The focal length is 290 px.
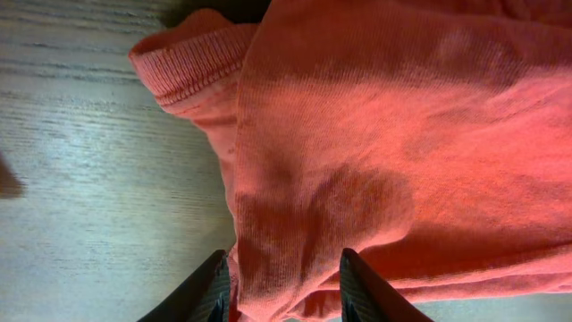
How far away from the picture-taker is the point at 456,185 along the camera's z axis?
15.2cm

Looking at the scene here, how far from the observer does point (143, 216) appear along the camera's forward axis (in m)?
0.161

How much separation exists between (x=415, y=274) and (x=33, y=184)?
0.711 ft

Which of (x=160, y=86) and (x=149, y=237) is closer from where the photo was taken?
(x=160, y=86)

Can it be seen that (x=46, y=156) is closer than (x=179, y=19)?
No

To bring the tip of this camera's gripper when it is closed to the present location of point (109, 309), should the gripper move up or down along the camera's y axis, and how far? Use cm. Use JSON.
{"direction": "down", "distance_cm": 8.6}

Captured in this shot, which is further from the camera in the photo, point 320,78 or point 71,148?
point 71,148

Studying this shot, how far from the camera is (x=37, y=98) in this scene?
0.113 metres

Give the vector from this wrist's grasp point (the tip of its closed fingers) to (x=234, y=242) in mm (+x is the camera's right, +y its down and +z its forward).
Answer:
(-31, 17, 85)

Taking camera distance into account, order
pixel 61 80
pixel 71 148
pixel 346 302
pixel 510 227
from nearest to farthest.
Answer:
1. pixel 346 302
2. pixel 61 80
3. pixel 71 148
4. pixel 510 227

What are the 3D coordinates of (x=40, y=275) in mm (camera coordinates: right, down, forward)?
(-167, 77, 195)

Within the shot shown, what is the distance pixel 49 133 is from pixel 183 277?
12.8 cm

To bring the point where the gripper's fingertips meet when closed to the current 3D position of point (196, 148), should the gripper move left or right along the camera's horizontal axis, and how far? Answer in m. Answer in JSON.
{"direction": "left", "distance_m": 0.040}

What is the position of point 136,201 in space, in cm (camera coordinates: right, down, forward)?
(-8.0, 2.1, 15.3)

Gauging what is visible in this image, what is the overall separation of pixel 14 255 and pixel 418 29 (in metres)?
0.250

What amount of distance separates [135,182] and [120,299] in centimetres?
13.4

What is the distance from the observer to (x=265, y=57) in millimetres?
91

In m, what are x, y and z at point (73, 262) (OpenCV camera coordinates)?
(-0.139, 0.066, 0.187)

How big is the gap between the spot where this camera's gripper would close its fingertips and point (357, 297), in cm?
2.9

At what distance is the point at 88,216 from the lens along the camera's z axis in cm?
15.9

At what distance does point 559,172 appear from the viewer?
148mm

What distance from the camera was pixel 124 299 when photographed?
0.223 m

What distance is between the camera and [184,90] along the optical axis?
0.097 m

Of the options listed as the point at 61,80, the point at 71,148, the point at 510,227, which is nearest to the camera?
the point at 61,80

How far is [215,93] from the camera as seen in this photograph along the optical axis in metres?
0.100

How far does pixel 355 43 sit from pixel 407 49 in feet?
0.057

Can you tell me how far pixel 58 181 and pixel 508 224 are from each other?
24.7cm
